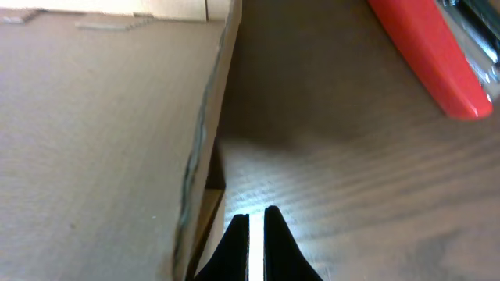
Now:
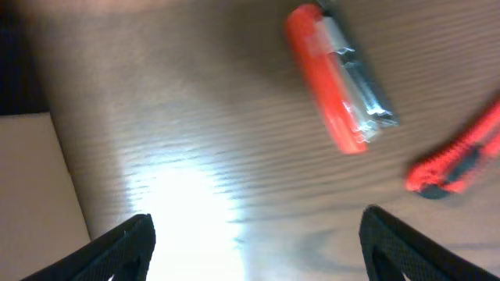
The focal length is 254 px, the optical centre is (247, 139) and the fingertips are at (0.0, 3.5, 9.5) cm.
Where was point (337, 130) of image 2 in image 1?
[459, 92]
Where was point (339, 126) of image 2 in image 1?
[462, 87]
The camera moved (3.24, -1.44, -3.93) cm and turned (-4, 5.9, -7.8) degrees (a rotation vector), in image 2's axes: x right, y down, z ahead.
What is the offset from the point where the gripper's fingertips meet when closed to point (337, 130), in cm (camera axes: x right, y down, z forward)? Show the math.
In image 1: (459, 92)
Lens distortion: small
Corrected for the turn = (459, 92) rotated by (4, -5.9, 7.8) degrees = (425, 104)
Parallax in x = 425 - 337 = 88 px
Pixels from centre = 425 - 247 = 178 px
Depth = (focal length × move right - pixels from centre × move ahead) / parallax = (254 × 3.24 - 178 × (-3.93)) / 88 = (822.96 - (-699.54)) / 88 = 1522.5 / 88 = 17.3 cm
Right of the camera = (x - centre x) × depth / focal length = (337 - 247) × 17.3 / 254 = 6.1 cm
Down from the camera = (y - centre y) × depth / focal length = (130 - 139) × 17.3 / 254 = -0.6 cm
Offset = (right, down, depth) - fingertips = (6.1, -0.6, 17.3) - (0.0, 3.5, 9.5) = (6.1, -4.1, 7.8) cm
Between the fingers? no
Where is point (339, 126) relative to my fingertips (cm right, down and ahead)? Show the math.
In image 1: (462, 87)
Lens distortion: small
Corrected for the turn = (462, 87) rotated by (4, -5.9, 7.8) degrees = (429, 99)
Parallax in x = 429 - 339 = 90 px
Pixels from centre = 429 - 247 = 182 px
Depth = (focal length × move right - pixels from centre × move ahead) / parallax = (254 × 3.24 - 182 × (-3.93)) / 90 = (822.96 - (-715.26)) / 90 = 1538.22 / 90 = 17.1 cm
Right of the camera = (x - centre x) × depth / focal length = (339 - 247) × 17.1 / 254 = 6.2 cm
Down from the camera = (y - centre y) × depth / focal length = (126 - 139) × 17.1 / 254 = -0.9 cm
Offset = (right, down, depth) - fingertips = (6.2, -0.9, 17.1) - (0.0, 3.5, 9.5) = (6.2, -4.4, 7.6) cm
Between the fingers? no
